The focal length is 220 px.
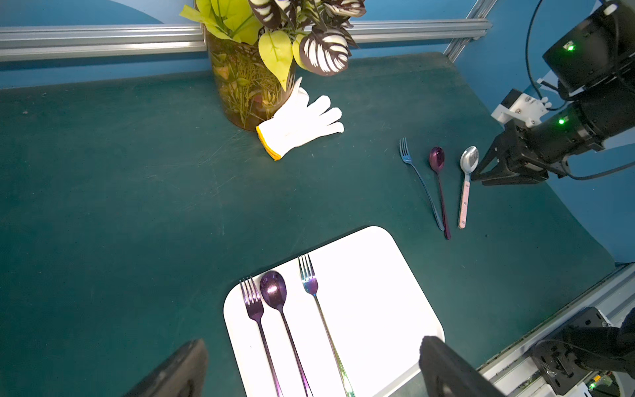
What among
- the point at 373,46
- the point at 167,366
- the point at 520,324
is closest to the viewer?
the point at 167,366

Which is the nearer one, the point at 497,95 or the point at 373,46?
the point at 373,46

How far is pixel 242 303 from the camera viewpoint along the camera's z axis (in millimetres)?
328

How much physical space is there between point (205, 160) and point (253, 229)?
0.15m

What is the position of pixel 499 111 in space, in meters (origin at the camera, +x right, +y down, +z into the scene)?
(0.311, -0.160, 0.372)

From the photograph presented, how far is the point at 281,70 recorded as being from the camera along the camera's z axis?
28.4 cm

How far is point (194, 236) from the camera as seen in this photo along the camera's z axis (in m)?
0.35

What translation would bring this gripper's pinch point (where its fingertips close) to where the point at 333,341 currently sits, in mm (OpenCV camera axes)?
(31, 130, 240)

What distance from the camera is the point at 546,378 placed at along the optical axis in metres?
0.37

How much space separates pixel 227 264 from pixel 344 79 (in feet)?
1.58

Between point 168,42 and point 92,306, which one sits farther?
point 168,42

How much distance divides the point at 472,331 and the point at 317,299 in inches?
10.88

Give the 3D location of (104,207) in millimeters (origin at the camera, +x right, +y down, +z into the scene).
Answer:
(-322, -9, 341)

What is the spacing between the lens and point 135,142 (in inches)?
15.32

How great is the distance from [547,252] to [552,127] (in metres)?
0.32

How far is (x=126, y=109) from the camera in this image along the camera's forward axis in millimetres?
409

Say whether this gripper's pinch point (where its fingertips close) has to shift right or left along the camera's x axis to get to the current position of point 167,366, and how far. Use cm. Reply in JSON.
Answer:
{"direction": "left", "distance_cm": 5.0}

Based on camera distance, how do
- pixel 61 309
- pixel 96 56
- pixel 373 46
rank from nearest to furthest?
pixel 61 309, pixel 96 56, pixel 373 46

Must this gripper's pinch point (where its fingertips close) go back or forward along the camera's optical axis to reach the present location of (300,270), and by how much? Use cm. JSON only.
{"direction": "forward", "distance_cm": 26.5}

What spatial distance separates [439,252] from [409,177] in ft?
0.51

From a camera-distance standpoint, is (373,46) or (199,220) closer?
(199,220)

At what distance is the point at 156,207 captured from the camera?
35.6 centimetres

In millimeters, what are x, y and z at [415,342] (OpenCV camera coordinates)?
(164, 194, 357)

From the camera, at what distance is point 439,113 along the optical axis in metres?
0.58

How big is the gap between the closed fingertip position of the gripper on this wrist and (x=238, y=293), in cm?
26.8

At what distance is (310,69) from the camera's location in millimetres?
279

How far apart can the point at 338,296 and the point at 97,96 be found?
548 millimetres
